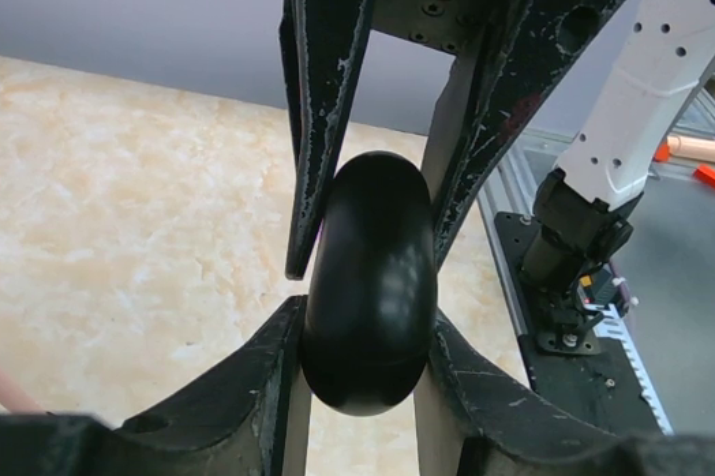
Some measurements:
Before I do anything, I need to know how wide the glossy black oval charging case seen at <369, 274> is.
That'd be about 2.4 centimeters.

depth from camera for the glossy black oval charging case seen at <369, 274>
10.8 centimeters or so.

